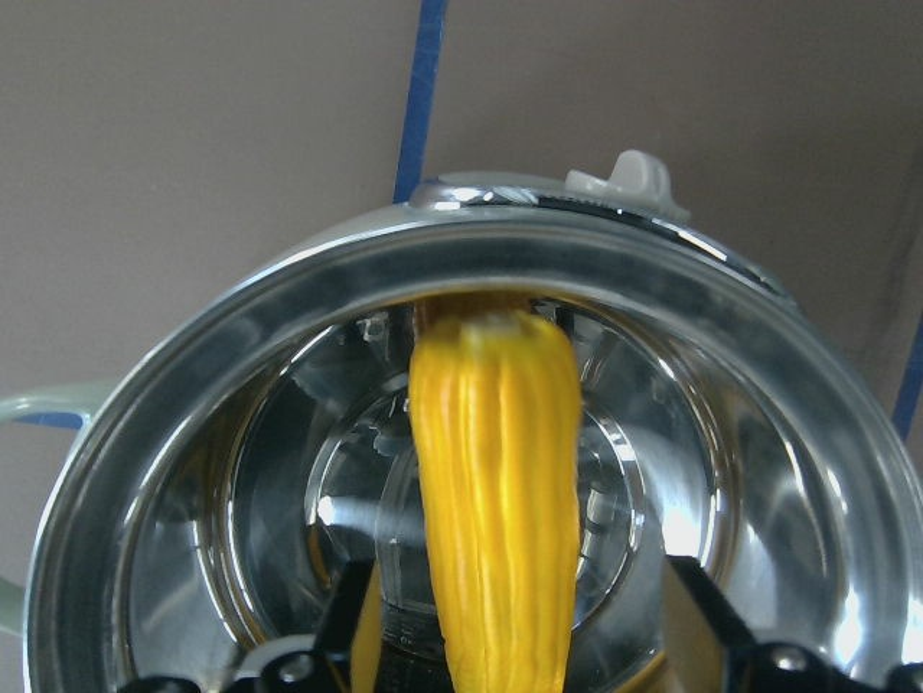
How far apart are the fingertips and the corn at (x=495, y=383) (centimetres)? 5 centimeters
